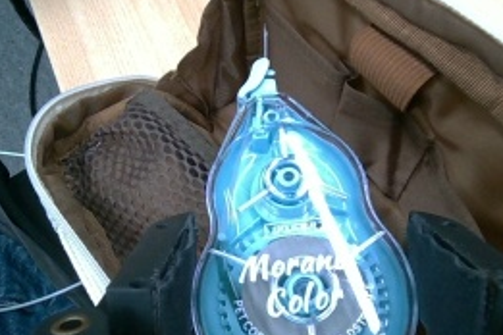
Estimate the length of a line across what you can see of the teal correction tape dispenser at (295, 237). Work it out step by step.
Real size ~ 3.9 cm
Opposite edges: (195, 287), (368, 202)
Size in the image = sqrt((368 - 195)**2 + (287 - 202)**2) = 193 px
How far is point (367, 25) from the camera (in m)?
0.12
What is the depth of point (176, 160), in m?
0.15
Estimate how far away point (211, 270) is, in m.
0.08
